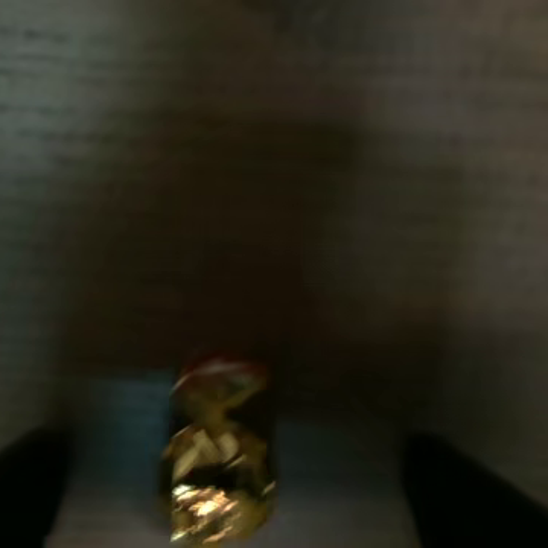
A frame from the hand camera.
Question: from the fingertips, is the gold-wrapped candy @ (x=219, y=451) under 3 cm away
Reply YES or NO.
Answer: YES.

